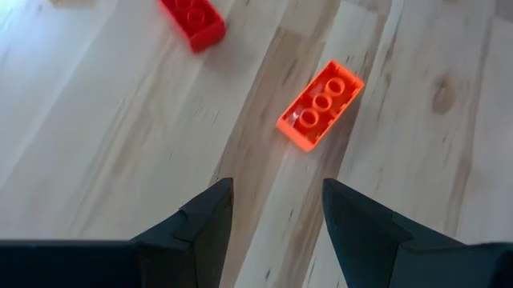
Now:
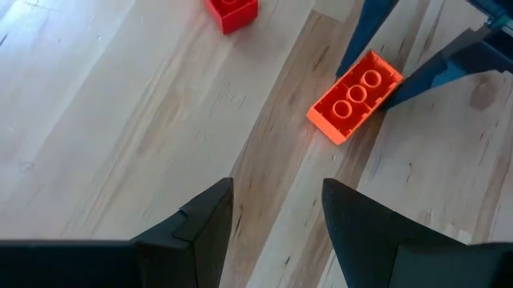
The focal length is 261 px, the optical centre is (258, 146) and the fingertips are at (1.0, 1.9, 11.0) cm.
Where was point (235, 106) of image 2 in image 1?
[208, 122]
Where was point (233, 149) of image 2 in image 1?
[209, 163]
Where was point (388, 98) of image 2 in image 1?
[352, 104]
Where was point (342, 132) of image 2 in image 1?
[311, 140]
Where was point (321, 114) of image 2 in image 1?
[289, 124]
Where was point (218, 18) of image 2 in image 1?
[186, 38]
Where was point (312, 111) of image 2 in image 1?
[281, 122]
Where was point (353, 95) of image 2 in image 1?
[318, 104]
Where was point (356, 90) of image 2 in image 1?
[321, 98]
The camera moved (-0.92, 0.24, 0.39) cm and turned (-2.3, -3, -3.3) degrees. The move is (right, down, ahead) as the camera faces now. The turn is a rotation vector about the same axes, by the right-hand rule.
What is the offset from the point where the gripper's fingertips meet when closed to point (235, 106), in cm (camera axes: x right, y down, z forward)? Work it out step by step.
Same point in image 1: (208, 122)
Lens distortion: small
With the camera's turn undone = (208, 122) rotated by (2.3, 3, 3.3) degrees = (224, 109)
Shift in x = 224 - 235 = -11 px
Pixels from centre = 224 - 258 = -34 px
Depth = (focal length * move right - pixels from centre * move ahead) / shift = (261 * (-0.92) - (-34) * 0.39) / (-11) = (-240.12 - (-13.26)) / (-11) = -226.86 / (-11) = 20.6 cm
Right of the camera = (x - centre x) * depth / focal length = (235 - 258) * 20.6 / 261 = -1.8 cm
Down from the camera = (y - centre y) * depth / focal length = (106 - 146) * 20.6 / 261 = -3.2 cm
Offset = (right, down, depth) - fingertips = (-1.8, -3.2, 20.6) - (1.0, 1.9, 11.0) = (-2.8, -5.1, 9.6) cm
Is that point where the fingertips would close? no
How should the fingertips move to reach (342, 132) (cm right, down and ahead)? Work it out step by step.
Same point in image 1: (311, 140)
Lens distortion: small
With the camera's turn undone = (311, 140) rotated by (2.3, 3, 3.3) degrees = (326, 133)
Shift in x = 326 - 342 = -16 px
Pixels from centre = 326 - 258 = 68 px
Depth = (focal length * move right - pixels from centre * move ahead) / shift = (261 * (-0.92) - 68 * 0.39) / (-16) = (-240.12 - 26.52) / (-16) = -266.64 / (-16) = 16.7 cm
Right of the camera = (x - centre x) * depth / focal length = (342 - 258) * 16.7 / 261 = 5.4 cm
Down from the camera = (y - centre y) * depth / focal length = (132 - 146) * 16.7 / 261 = -0.9 cm
Offset = (right, down, depth) - fingertips = (5.4, -0.9, 16.7) - (1.0, 1.9, 11.0) = (4.4, -2.8, 5.7) cm
Is that point where the fingertips would close? no
